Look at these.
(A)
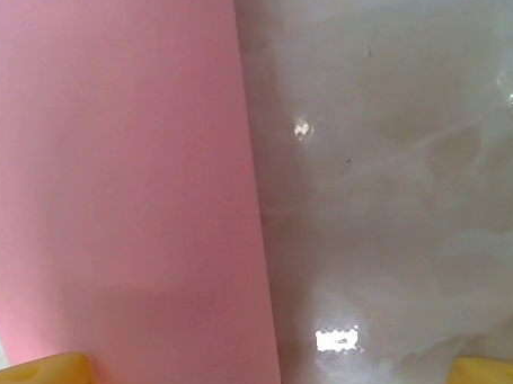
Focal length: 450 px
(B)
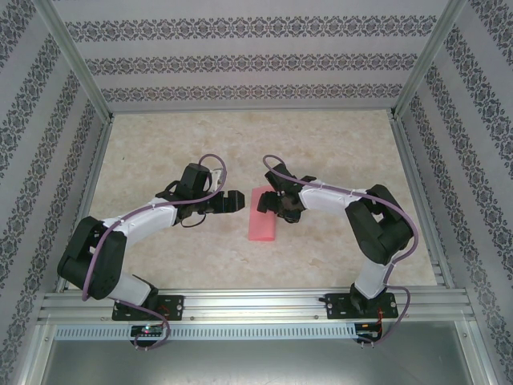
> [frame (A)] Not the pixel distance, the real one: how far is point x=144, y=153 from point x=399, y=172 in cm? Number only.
4.9
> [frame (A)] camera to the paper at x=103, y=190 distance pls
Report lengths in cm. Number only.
9.1
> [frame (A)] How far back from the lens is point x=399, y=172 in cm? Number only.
8.0
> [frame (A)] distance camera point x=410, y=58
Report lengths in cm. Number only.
7.5
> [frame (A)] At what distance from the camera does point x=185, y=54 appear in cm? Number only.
8.4
